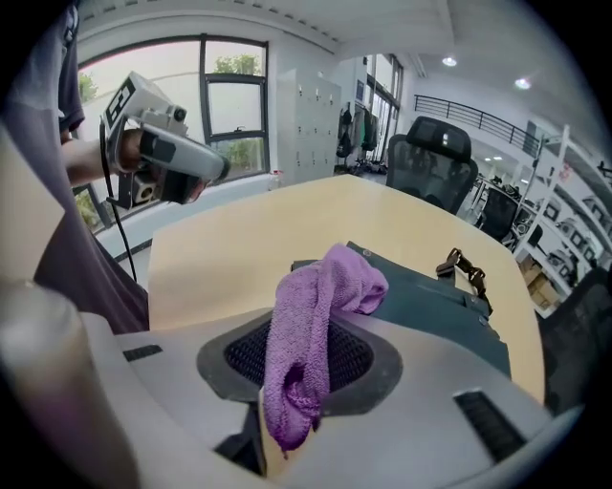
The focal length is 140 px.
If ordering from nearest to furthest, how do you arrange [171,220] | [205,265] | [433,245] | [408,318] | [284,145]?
[408,318]
[205,265]
[433,245]
[171,220]
[284,145]

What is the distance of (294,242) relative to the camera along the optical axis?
11.94 inches

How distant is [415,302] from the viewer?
0.175 meters

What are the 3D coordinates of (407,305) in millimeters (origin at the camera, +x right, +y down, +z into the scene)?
(151, 95, 173)

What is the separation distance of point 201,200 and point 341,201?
1831 millimetres

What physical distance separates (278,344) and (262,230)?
28.6cm

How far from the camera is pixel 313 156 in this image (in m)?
1.931

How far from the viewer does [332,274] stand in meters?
0.104

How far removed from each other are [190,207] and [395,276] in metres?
2.093

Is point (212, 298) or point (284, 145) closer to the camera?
point (212, 298)

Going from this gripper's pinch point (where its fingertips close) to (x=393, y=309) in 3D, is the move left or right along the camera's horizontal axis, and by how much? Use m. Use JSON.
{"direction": "right", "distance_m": 0.132}

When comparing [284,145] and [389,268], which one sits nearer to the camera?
[389,268]

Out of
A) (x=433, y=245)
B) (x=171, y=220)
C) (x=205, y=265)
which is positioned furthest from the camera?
(x=171, y=220)

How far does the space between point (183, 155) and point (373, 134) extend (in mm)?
3364

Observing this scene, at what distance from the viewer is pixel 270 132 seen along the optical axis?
6.113ft

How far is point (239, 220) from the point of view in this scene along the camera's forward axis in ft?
1.192

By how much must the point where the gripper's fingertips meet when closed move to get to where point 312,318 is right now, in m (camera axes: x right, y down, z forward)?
(0.012, -0.005, -0.025)

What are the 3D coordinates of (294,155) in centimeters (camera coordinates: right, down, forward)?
(-13.2, -112.1, 173.0)

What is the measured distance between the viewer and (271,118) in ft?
5.644

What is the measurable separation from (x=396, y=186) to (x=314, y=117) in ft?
5.383

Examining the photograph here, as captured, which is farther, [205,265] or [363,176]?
[363,176]

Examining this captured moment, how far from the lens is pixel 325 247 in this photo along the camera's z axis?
29.3 centimetres

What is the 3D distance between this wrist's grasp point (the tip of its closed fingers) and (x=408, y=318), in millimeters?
168

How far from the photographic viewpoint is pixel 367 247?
30.0 centimetres

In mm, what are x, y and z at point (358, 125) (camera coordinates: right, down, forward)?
(1008, -2149, 2180)

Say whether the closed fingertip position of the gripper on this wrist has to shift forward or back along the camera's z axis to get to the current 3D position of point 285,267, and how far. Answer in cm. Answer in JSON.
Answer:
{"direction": "forward", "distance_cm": 13.9}

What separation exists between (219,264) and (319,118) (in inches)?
89.27
